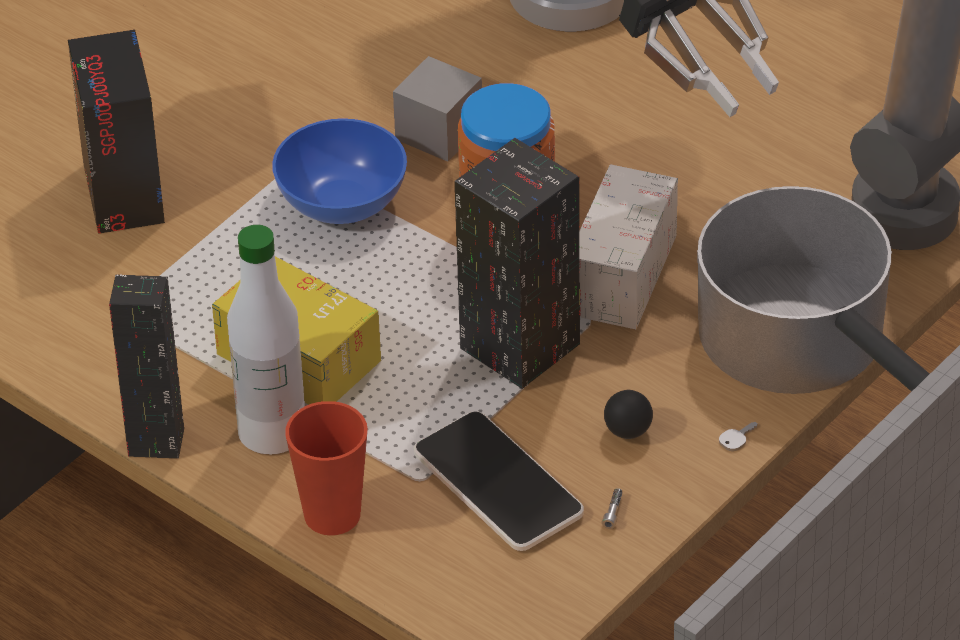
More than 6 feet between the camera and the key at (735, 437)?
Yes.

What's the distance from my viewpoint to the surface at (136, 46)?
Roughly 11.2 feet.

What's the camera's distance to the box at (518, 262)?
Roughly 10.4 feet.

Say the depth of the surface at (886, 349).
Roughly 10.4 feet.

